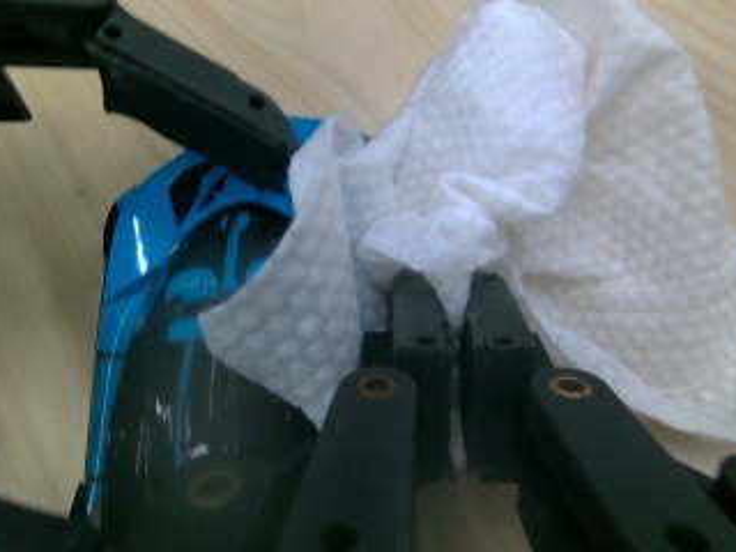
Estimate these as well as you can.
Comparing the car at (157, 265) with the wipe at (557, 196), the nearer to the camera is the wipe.
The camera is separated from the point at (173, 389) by 9.0 cm.
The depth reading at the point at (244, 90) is 9.9 cm.
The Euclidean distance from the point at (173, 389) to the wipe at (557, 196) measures 7.4 cm.
